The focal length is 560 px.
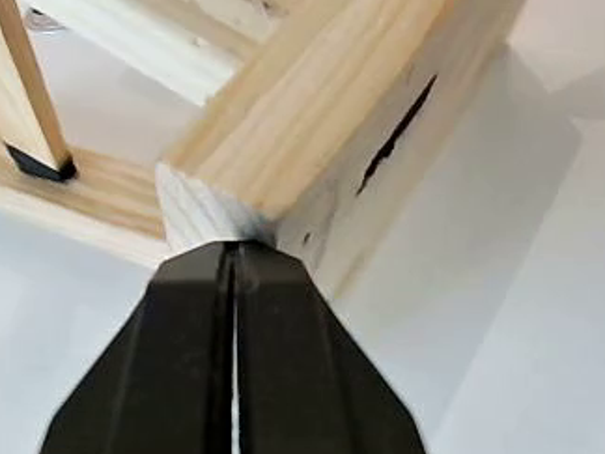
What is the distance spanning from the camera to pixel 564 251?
229 millimetres

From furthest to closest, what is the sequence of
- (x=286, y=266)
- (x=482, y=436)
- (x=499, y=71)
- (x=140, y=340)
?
(x=499, y=71), (x=482, y=436), (x=286, y=266), (x=140, y=340)

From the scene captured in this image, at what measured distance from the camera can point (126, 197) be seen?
0.244 m

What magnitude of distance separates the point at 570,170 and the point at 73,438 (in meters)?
0.241

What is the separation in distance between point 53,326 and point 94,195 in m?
0.060

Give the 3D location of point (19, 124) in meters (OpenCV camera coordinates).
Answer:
(-0.117, -0.042, 0.220)

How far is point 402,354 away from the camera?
206mm

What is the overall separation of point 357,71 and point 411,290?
127 mm

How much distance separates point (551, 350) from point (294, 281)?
15.2 cm

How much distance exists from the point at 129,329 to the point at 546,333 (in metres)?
0.174

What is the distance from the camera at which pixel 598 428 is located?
18.8 cm

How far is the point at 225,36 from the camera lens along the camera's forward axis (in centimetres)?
13.3

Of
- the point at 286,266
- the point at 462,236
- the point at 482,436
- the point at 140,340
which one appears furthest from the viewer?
the point at 462,236

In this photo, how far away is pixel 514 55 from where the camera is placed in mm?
303

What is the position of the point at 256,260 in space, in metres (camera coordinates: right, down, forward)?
(-0.008, 0.005, 0.091)

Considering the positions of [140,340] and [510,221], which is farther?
[510,221]

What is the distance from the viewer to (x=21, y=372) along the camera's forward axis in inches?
8.28

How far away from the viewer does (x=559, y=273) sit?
0.223 m

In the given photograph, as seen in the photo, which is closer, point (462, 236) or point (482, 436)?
point (482, 436)

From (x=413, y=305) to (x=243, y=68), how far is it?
5.29 inches

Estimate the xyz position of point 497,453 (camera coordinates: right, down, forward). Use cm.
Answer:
(5.9, 7.0, 18.5)

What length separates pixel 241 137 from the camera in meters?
0.103

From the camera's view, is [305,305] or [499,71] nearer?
[305,305]
